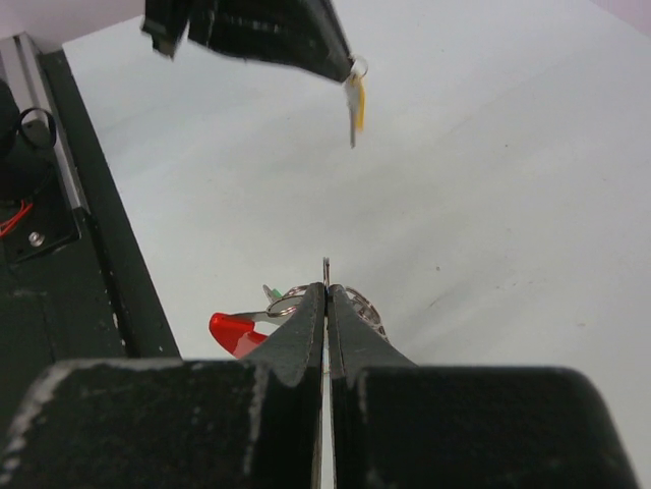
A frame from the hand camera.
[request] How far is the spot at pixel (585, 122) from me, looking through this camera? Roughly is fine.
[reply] 0.46 meters
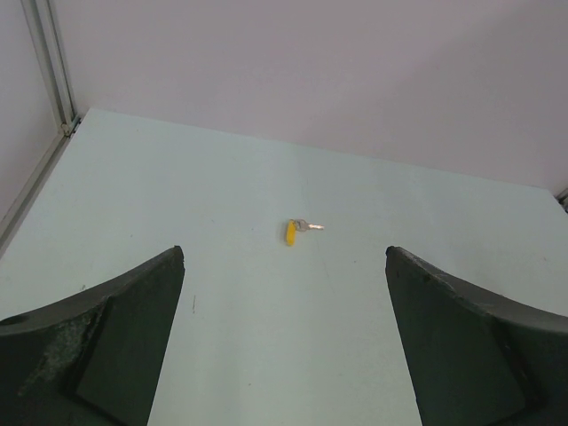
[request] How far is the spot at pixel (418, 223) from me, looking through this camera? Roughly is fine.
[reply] 0.67 meters
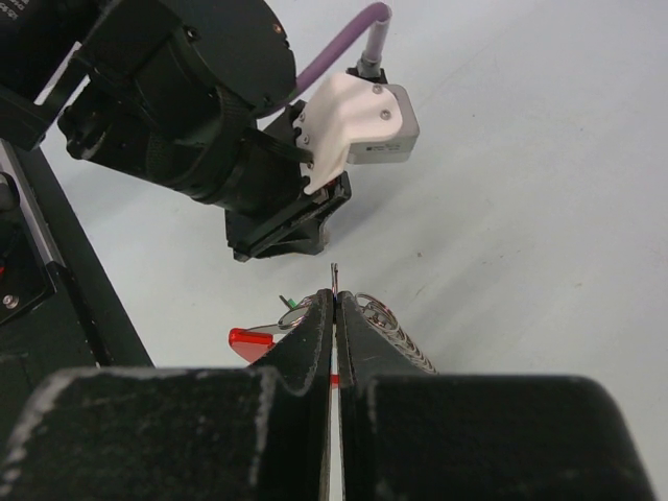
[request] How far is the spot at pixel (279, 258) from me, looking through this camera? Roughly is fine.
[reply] 0.40 meters
